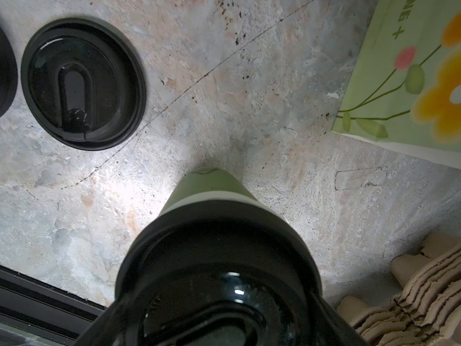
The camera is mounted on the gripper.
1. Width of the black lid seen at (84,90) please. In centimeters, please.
about 8.3 cm
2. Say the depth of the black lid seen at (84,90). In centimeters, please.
about 15.8 cm
